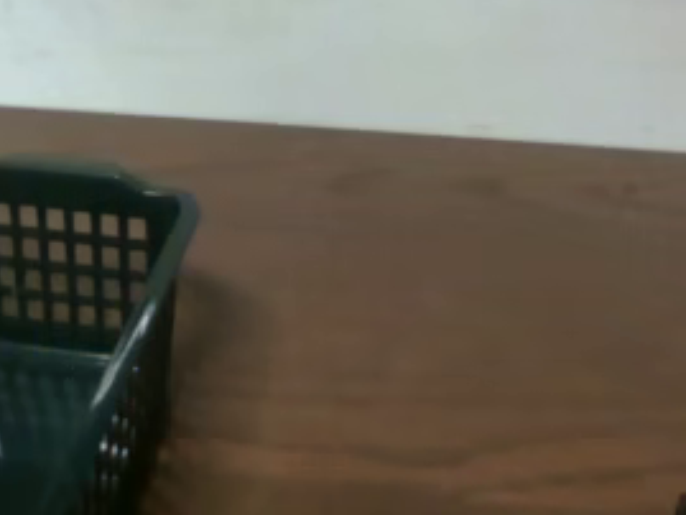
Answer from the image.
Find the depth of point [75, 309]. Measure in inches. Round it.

15 inches.

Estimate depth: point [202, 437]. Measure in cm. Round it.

35 centimeters.

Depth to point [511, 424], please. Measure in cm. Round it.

37 centimeters.

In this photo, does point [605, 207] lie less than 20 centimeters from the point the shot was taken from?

No.

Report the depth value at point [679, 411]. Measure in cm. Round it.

39 centimeters.

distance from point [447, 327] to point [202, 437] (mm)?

145 millimeters.

